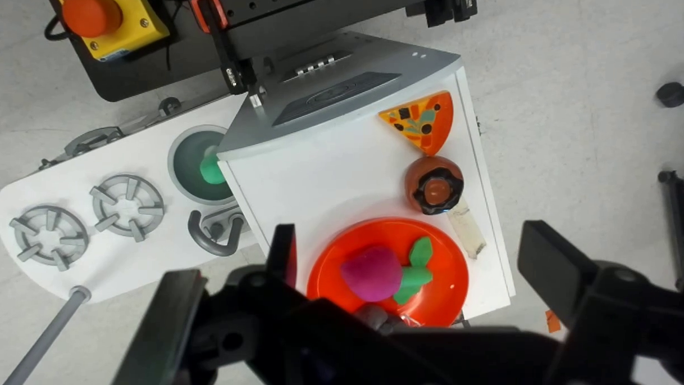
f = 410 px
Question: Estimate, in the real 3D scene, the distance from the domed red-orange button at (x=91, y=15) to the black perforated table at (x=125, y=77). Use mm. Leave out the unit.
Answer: 118

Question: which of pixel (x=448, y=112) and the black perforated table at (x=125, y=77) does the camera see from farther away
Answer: black perforated table at (x=125, y=77)

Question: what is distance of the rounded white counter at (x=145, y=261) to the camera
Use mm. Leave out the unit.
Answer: 851

